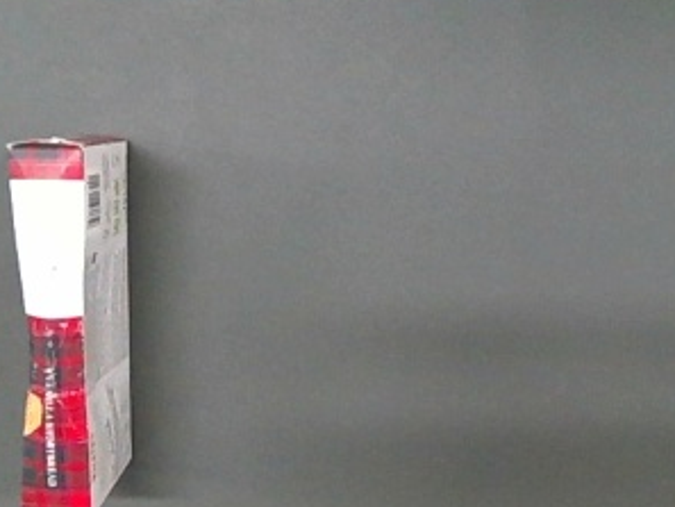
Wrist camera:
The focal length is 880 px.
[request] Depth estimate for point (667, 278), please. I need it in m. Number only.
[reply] 0.547
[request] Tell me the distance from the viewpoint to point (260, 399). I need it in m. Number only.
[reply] 0.559
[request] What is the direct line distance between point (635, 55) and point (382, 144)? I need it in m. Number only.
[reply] 0.157
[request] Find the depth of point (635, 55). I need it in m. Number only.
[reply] 0.526
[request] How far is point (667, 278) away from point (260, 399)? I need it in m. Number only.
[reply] 0.266
